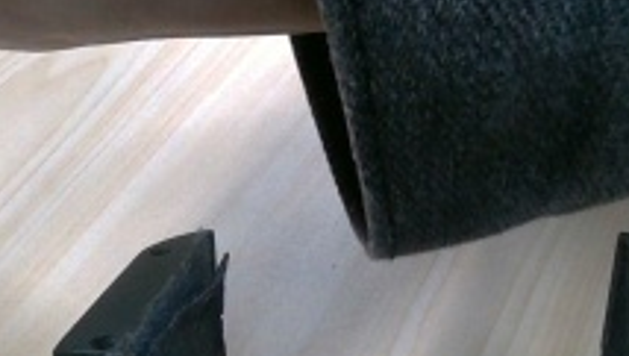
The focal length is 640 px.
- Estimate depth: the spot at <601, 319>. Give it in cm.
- Roughly 18.0 cm.
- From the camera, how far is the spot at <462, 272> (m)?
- Roughly 0.193 m.
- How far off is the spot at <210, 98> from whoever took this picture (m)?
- Roughly 0.245 m.
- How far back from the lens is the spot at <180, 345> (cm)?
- Roughly 8.4 cm.
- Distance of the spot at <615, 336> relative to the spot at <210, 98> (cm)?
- Roughly 17.6 cm.
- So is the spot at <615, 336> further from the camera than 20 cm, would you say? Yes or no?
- No.
